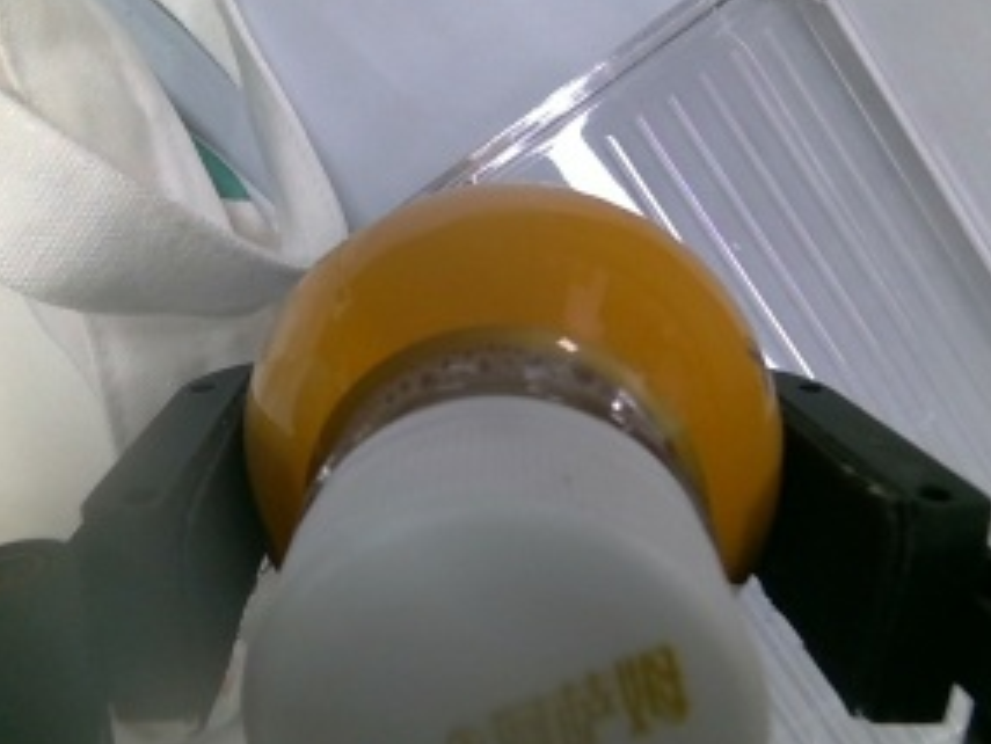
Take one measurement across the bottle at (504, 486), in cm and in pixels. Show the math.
Real size: about 6.0 cm
Endpoints: (255, 486), (773, 486)
Size in pixels = 773 - 255 = 518 px
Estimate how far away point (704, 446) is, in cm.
8.2
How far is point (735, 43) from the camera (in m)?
0.207
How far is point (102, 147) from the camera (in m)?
0.148
